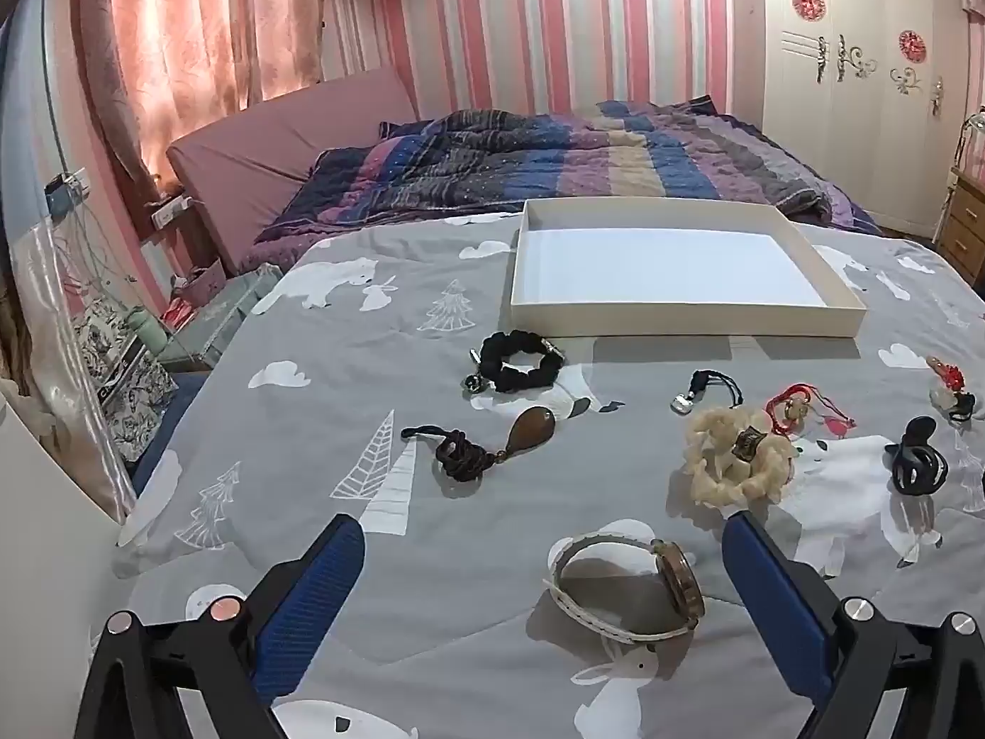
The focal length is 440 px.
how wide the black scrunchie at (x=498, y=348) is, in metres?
about 0.063 metres
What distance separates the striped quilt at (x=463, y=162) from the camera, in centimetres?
about 150.9 centimetres
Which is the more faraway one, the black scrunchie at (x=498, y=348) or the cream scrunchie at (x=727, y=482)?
the black scrunchie
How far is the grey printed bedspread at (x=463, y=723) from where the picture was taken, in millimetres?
about 167 millimetres
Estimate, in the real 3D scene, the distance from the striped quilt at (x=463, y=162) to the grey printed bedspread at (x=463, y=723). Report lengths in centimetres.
about 172.8 centimetres
